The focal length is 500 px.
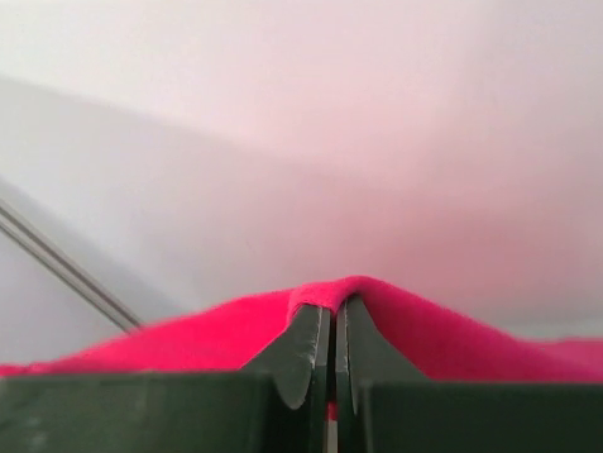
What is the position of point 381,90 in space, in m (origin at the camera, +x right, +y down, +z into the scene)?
(0.070, -0.118, 0.430)

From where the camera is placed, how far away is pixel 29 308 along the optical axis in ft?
2.74

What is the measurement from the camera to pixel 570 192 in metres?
0.42

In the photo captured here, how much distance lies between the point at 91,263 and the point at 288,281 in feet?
1.25

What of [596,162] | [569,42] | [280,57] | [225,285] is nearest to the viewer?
[569,42]

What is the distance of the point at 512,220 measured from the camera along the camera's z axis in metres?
0.47

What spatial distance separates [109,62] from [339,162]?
0.26 metres

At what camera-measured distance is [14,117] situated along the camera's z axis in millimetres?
661

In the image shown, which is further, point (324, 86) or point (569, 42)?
point (324, 86)

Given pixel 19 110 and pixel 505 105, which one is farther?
pixel 19 110

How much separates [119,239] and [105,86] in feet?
0.91

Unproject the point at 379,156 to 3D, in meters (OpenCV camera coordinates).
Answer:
(0.076, -0.068, 0.477)

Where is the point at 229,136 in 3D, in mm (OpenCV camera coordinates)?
(-75, -95, 537)

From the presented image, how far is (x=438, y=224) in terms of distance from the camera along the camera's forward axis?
50.7 centimetres

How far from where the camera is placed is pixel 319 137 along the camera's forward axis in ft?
1.61

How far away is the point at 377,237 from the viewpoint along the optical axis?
0.55m

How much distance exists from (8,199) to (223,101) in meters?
0.49

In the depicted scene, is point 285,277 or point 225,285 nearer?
point 285,277

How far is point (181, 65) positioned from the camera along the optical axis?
1.632 feet

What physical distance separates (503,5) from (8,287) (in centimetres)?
81.4

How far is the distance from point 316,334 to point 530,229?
0.42 metres

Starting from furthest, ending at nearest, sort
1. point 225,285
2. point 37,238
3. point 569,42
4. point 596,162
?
point 37,238 > point 225,285 > point 596,162 > point 569,42

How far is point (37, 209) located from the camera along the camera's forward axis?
799 millimetres
